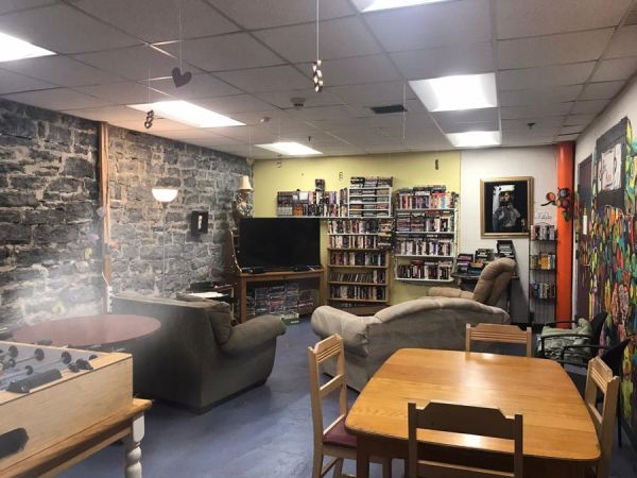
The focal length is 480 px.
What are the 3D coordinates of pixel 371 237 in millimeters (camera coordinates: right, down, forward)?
(833, -25, 7578)

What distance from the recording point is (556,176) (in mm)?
6688

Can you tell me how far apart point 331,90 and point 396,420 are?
2.87 m

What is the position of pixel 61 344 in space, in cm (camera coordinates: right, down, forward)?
(-145, 59, 269)

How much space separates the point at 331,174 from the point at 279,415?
4.95 m

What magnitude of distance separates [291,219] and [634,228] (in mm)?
4913

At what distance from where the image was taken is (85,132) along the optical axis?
5.02 meters

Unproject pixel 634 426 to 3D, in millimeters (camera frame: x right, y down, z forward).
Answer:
(2130, 1263, 3223)

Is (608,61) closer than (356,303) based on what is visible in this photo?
Yes

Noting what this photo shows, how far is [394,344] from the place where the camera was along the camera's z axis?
12.8 feet

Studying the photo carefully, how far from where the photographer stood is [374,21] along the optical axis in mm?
2578

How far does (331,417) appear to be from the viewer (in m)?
3.61

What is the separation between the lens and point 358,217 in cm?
762

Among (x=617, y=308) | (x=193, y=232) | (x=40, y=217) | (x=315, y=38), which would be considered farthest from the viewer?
(x=193, y=232)

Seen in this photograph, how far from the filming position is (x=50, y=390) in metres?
1.48

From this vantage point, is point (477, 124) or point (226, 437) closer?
point (226, 437)

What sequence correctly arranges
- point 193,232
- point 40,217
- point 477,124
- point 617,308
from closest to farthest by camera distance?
point 617,308
point 40,217
point 477,124
point 193,232

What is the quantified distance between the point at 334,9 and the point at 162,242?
175 inches

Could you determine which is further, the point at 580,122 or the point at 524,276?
the point at 524,276

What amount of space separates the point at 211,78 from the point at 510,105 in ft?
8.86

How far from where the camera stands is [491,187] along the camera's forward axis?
23.1 ft

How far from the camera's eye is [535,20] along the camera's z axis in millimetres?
2545

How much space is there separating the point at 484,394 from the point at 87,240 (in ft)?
14.2
